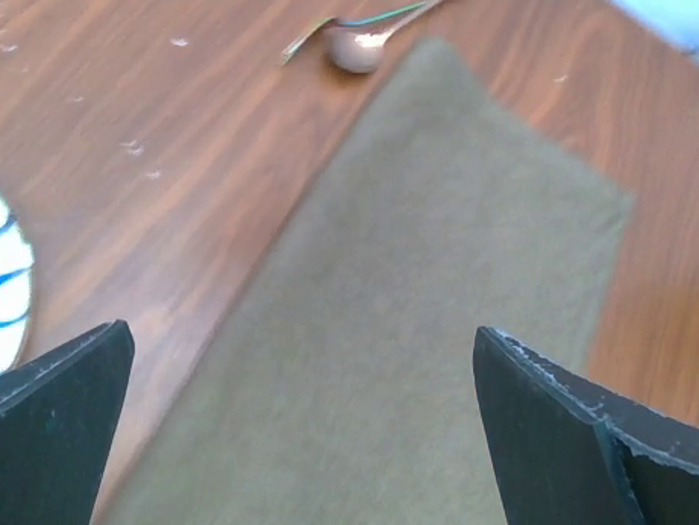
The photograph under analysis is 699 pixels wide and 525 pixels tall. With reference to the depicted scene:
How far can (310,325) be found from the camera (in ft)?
1.224

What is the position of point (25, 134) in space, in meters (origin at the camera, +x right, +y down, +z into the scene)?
(-0.196, -0.077, 0.346)

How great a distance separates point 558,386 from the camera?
0.342ft

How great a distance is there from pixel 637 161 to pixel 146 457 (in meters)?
0.482

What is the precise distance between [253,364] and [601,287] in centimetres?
28.8

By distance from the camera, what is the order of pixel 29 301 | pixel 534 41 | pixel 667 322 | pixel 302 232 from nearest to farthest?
pixel 29 301 < pixel 302 232 < pixel 667 322 < pixel 534 41

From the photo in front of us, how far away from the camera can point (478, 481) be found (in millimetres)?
380

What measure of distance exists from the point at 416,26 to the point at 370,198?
178 mm

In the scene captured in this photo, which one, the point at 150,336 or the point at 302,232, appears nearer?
the point at 150,336

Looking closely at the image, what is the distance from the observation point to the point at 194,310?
349 mm

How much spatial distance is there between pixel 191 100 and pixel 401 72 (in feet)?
0.572

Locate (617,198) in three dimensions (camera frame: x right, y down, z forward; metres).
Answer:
(0.234, -0.057, 0.519)

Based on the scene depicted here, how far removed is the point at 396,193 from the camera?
0.432 meters

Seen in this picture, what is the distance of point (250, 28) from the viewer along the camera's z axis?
0.434 m

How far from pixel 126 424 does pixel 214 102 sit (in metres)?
0.216

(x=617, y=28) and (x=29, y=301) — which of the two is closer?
(x=29, y=301)

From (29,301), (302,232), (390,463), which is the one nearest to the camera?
(29,301)

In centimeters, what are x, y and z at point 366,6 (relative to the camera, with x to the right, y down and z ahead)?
(1.4, -21.3, 48.5)

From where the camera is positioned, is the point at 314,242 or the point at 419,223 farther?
the point at 419,223

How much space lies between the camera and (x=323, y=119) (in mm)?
430

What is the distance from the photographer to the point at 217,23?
0.424 m

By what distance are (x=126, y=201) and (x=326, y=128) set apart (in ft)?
0.501

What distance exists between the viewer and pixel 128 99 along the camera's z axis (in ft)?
1.241
